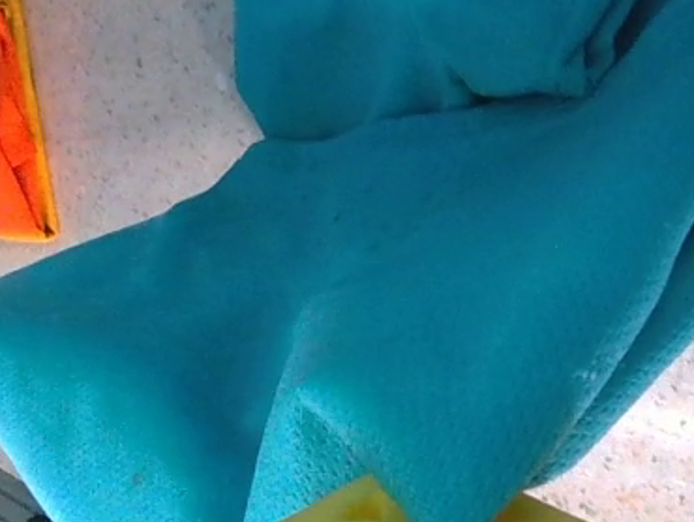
Input: So how far away from us is point x=387, y=432 in this picture in meters? Answer in a sentence.
Output: In camera coordinates, point x=387, y=432 has a depth of 0.080 m.
Input: Please determine how far apart point x=482, y=464 and point x=87, y=138 are. Answer in meters. Answer in a sentence.
Output: The actual distance between point x=482, y=464 and point x=87, y=138 is close to 0.385 m.
Input: What's the range from the camera to point x=87, y=138 in meters? Answer in a sentence.
Output: The depth of point x=87, y=138 is 0.417 m.
Input: Give me the depth of point x=634, y=19. Answer in meters. Answer in a sentence.
Output: In this image, the depth of point x=634, y=19 is roughly 0.185 m.
Input: Give the depth of point x=0, y=496 relative to the camera. Answer in meters. Answer in a sentence.
Output: From the viewpoint of this photo, point x=0, y=496 is 0.651 m away.
Input: which one closer to camera, point x=494, y=340 or point x=205, y=89? Answer in a sentence.
Output: Looking at point x=494, y=340 and point x=205, y=89, the camera sits closer to point x=494, y=340.
Input: Camera distance of point x=482, y=464 in meters? Answer in a sentence.
Output: From where the picture was taken, point x=482, y=464 is about 0.075 m away.
